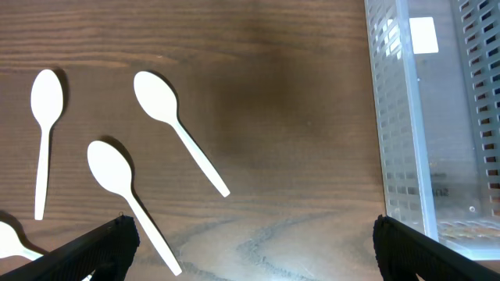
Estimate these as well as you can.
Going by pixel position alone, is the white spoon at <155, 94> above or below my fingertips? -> Above
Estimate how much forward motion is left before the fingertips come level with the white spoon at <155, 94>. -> About 21.6 cm
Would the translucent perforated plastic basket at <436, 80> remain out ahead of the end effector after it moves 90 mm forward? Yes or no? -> Yes
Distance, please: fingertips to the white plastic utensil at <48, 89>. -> About 32.5 cm
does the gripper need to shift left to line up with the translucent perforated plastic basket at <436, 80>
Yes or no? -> No
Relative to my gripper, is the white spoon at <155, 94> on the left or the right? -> Left
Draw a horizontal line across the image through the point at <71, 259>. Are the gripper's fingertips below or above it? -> Above
